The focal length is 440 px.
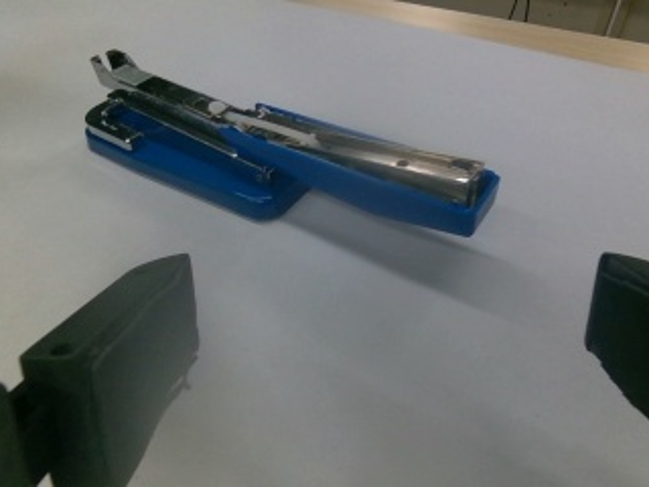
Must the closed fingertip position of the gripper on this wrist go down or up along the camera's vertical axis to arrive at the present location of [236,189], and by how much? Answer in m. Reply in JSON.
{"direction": "up", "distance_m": 0.032}

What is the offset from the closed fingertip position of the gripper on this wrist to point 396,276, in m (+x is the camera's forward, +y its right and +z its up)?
(0.052, 0.011, -0.004)

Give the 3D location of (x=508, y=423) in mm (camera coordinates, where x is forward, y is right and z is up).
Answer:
(123, 53, -52)

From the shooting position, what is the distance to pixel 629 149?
0.670 ft

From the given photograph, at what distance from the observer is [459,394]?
0.130 m

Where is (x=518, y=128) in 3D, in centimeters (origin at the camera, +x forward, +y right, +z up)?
(22.4, 10.1, 6.0)

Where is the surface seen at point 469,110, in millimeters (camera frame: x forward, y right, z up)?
(240, 81, 74)

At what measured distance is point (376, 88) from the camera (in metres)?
0.267

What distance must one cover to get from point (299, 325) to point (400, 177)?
0.203ft

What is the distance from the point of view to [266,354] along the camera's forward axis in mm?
147

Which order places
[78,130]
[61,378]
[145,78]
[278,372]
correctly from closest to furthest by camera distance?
1. [61,378]
2. [278,372]
3. [145,78]
4. [78,130]

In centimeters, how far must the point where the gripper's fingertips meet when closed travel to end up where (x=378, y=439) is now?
4.9

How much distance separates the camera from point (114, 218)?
20.3 centimetres

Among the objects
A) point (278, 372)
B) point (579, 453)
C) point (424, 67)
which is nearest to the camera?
point (579, 453)

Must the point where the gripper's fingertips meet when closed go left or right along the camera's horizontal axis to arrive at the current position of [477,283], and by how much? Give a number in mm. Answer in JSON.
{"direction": "right", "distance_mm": 40}

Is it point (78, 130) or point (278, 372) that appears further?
point (78, 130)

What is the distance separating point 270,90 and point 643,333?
245mm

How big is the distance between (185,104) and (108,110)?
0.058m

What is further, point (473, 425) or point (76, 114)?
point (76, 114)

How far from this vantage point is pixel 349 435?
12.6 centimetres

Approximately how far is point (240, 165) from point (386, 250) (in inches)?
2.93

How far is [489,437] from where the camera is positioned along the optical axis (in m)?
0.121

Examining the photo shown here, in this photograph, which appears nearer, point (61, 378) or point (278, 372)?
point (61, 378)

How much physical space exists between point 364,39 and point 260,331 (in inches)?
9.74

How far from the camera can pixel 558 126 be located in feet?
0.729

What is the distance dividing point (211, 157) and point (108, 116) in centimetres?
7.4

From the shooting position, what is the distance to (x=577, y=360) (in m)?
0.133
